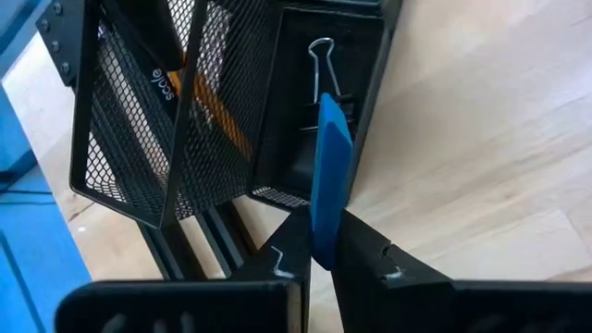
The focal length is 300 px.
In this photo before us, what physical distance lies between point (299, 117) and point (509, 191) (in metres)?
0.124

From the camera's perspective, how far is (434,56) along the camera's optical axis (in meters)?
0.162

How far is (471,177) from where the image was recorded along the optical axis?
0.162 m

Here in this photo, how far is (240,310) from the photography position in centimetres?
3.5

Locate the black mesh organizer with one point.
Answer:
(222, 111)

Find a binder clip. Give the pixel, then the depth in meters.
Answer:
[320, 69], 0.182 meters

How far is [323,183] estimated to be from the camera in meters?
0.084

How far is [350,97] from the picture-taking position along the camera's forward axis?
177 millimetres

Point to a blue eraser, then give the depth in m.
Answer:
[330, 176], 0.083 m

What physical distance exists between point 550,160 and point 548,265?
0.055 m

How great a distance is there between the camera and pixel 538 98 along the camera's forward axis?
147 mm

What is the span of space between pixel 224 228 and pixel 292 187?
58 mm

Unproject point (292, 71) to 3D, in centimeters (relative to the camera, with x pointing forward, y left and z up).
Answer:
(18.8, 0.3, 6.1)

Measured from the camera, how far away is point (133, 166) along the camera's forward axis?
156 mm

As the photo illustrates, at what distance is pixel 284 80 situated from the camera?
0.190m

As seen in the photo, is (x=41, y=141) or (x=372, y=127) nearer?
(x=372, y=127)

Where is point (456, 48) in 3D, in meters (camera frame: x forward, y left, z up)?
(0.158, -0.084, 0.064)

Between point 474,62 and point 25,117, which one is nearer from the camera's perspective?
point 474,62

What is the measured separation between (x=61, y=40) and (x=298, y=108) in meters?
0.201
